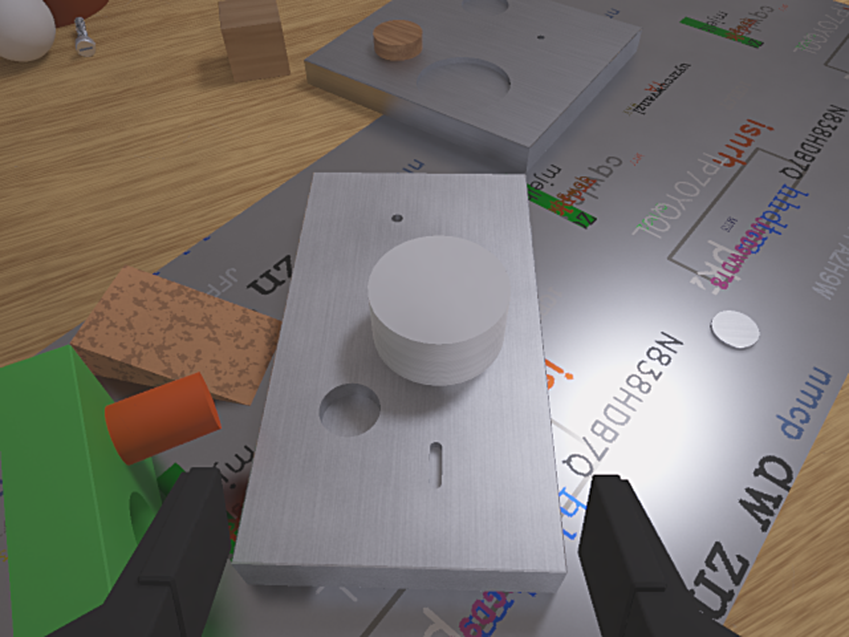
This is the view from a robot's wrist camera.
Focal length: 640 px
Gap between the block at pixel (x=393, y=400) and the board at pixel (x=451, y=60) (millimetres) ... 27 millimeters
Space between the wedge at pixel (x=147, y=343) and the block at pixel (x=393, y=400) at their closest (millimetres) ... 4 millimeters
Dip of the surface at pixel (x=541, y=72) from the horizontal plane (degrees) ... 0 degrees
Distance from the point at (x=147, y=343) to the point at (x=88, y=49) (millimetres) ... 252 millimeters
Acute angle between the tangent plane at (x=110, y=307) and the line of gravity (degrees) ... 72 degrees
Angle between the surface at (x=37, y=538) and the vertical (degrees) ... 90 degrees
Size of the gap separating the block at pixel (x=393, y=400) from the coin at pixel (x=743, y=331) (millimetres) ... 73 millimeters
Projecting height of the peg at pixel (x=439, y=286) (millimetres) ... 25 millimeters
